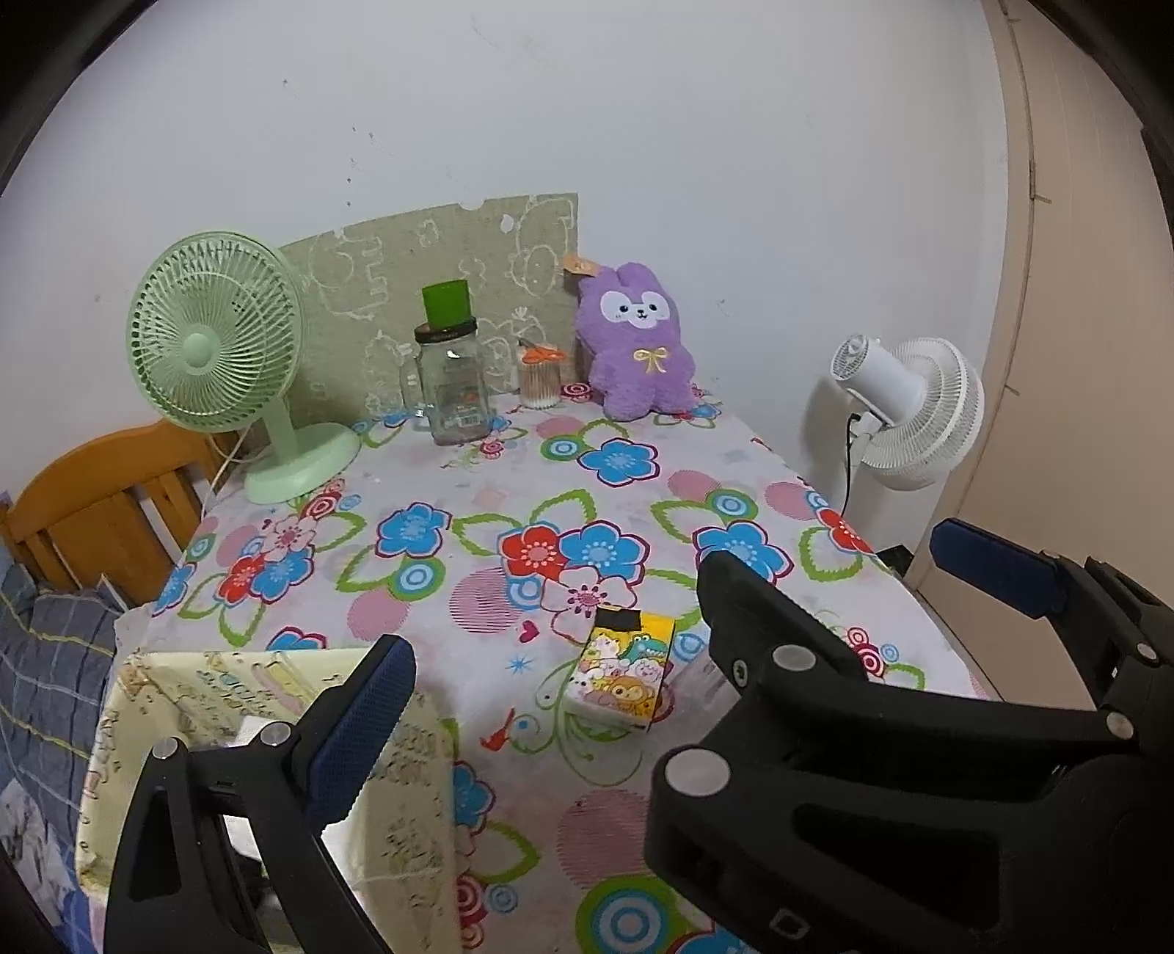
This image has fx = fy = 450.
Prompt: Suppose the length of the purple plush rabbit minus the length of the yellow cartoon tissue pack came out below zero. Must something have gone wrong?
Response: yes

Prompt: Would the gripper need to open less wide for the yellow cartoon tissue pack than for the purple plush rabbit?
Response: yes

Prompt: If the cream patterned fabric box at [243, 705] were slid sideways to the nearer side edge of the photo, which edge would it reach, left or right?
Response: left

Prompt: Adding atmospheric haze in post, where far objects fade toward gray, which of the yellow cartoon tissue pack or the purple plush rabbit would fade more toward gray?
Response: the purple plush rabbit

